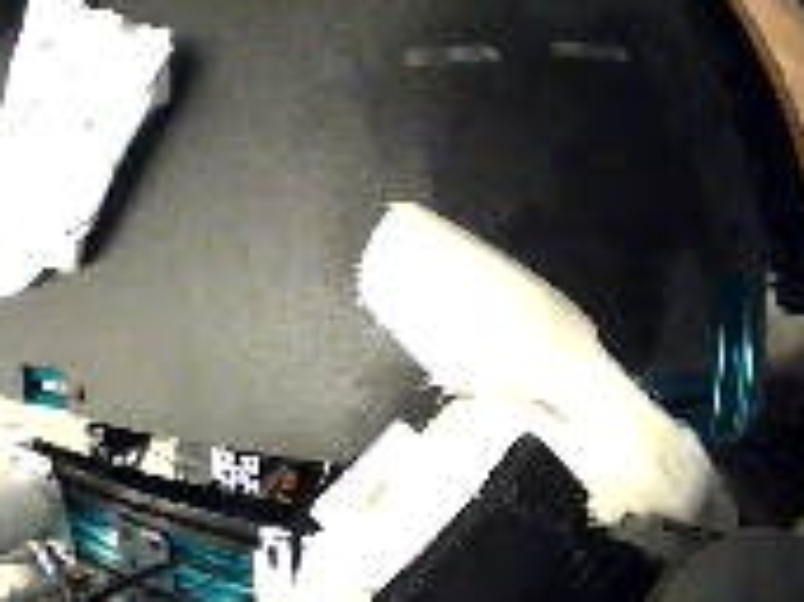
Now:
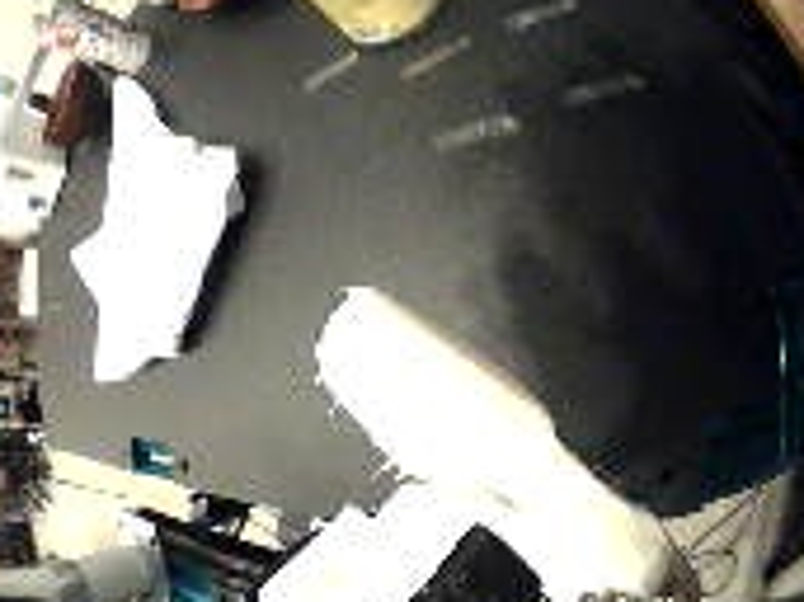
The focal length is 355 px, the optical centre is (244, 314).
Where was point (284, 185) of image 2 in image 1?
[219, 81]
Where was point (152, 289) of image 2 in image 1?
[50, 186]
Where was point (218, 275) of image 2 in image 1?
[131, 174]
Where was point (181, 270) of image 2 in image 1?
[89, 164]
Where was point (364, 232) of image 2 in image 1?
[311, 138]
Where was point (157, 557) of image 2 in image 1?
[55, 492]
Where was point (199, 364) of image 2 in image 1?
[101, 277]
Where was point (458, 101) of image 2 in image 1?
[438, 21]
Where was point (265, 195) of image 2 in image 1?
[194, 90]
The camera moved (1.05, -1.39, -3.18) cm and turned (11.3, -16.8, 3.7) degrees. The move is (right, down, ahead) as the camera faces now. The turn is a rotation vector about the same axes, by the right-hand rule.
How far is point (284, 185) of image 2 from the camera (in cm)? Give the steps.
Same point in image 1: (219, 81)
Lens distortion: too large to triangulate
Depth by eye ≈ 26.1 cm
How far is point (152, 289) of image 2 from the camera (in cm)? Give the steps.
Same point in image 1: (50, 186)
Lens distortion: too large to triangulate
Depth by eye ≈ 31.5 cm
